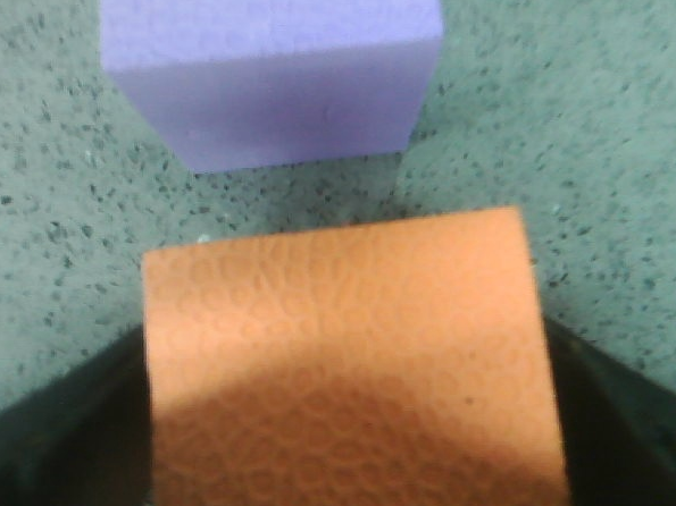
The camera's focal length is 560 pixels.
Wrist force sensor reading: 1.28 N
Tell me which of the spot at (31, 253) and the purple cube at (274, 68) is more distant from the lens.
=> the spot at (31, 253)
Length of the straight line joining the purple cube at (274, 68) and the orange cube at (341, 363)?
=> 6 cm
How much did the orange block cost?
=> I can't tell the orange block's price from a photo.
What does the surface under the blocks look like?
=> Grey-green with dark speckles
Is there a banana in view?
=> No, there isn't.
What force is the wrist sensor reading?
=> 1.28 N
